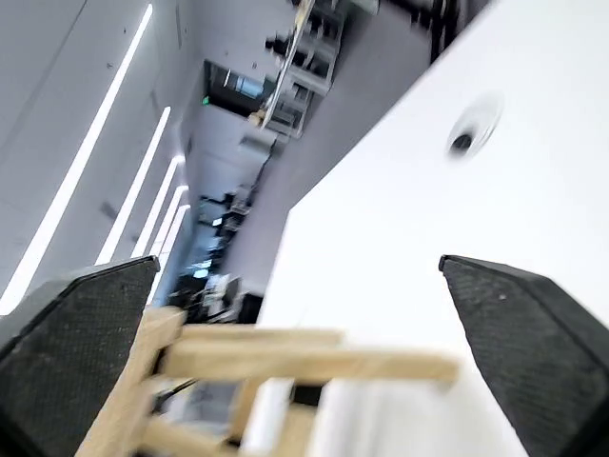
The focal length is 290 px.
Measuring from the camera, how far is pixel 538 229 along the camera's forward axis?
207 millimetres

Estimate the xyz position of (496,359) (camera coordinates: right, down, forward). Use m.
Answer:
(0.048, 0.027, 0.071)

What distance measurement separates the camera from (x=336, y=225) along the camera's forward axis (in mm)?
565

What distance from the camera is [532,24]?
251 millimetres

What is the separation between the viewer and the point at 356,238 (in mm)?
467

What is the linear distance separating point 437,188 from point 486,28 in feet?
0.57

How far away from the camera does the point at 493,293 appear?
0.07m

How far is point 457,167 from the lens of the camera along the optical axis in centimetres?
29.9

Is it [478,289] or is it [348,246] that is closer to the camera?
[478,289]

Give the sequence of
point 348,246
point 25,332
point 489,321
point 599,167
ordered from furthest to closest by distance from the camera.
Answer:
point 348,246 > point 599,167 > point 489,321 > point 25,332

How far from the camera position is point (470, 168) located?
28.2 centimetres

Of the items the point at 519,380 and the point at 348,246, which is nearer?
the point at 519,380

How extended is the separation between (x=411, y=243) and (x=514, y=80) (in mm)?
175

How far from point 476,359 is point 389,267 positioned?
11.19 inches

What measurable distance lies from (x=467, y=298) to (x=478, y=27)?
38.2 cm

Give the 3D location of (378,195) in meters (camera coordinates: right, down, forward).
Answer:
(0.117, -0.079, 0.438)

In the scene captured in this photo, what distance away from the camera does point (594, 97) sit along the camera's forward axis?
7.52 inches

